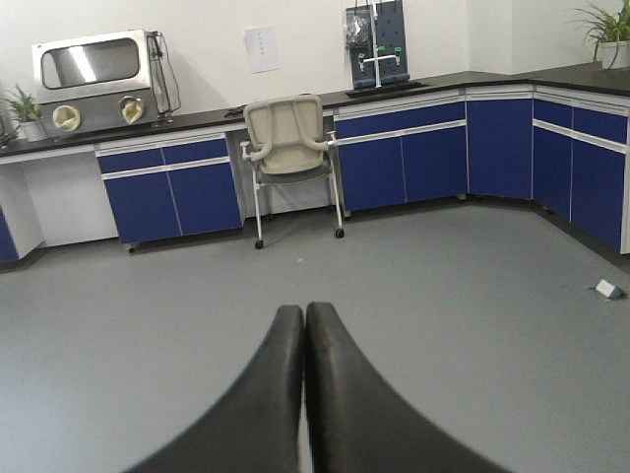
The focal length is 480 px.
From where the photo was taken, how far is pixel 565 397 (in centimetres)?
142.8

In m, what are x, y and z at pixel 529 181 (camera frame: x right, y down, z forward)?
(1.263, -0.186, 2.735)

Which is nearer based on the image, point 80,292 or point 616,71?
point 616,71

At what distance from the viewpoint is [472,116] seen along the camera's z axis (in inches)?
112.09

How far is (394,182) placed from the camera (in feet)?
9.810

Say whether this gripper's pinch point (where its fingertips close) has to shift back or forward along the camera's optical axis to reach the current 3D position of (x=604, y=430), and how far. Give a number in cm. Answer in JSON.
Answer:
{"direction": "forward", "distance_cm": 117.7}

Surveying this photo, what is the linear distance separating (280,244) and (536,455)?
1.844 meters

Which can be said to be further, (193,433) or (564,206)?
(564,206)

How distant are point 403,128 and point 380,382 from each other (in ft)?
9.535

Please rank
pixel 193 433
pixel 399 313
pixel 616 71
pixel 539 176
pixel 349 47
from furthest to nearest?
1. pixel 349 47
2. pixel 539 176
3. pixel 616 71
4. pixel 399 313
5. pixel 193 433

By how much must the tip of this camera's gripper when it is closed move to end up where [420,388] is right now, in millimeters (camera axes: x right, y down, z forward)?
(374, 519, 1430)

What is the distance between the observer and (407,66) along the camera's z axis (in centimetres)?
338.8

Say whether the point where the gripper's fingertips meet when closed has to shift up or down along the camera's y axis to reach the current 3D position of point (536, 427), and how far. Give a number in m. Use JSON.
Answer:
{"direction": "down", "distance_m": 0.550}

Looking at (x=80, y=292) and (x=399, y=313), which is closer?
(x=399, y=313)

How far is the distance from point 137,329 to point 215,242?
987 mm

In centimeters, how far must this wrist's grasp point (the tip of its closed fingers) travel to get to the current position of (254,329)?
196.5

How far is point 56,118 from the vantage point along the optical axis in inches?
114.86

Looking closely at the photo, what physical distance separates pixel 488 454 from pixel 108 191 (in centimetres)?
246.3

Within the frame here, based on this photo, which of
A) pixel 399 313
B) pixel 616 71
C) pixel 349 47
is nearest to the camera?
pixel 399 313

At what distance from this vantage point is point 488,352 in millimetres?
1676

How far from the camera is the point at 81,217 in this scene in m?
3.334

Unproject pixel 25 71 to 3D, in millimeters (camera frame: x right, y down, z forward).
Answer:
(-1870, -969, 3313)

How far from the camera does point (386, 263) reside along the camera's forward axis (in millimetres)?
2442

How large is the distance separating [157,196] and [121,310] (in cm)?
82.5

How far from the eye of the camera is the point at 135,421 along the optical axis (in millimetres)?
1604

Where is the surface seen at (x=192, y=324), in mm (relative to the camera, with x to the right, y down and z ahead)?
(-482, 479, 2138)

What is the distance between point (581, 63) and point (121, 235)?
2.918 m
